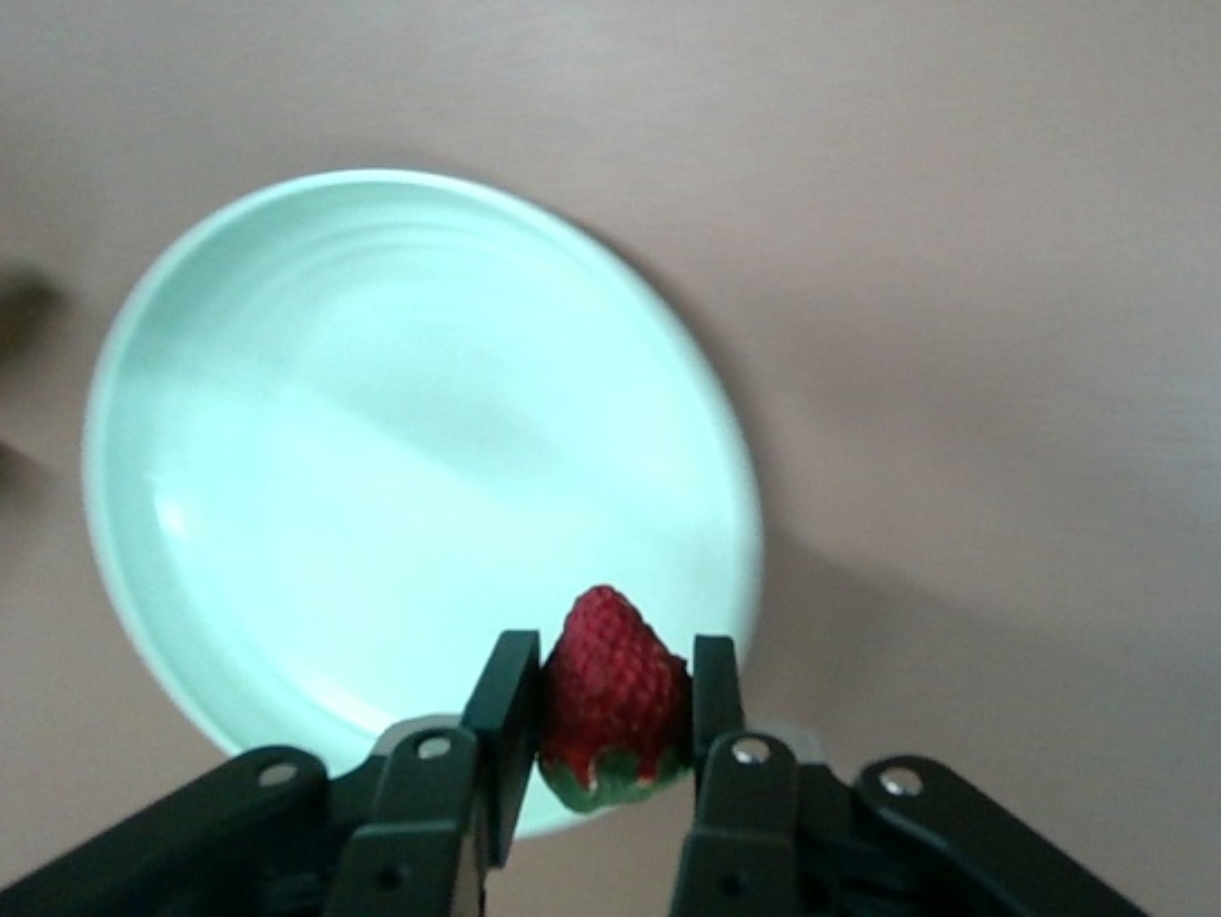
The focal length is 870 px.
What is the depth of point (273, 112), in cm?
25.2
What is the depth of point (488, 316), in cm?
24.7
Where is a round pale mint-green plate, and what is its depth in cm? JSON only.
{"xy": [282, 403], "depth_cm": 26.7}
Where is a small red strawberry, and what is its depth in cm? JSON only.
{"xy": [611, 681], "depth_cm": 14.3}
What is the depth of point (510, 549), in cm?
26.2
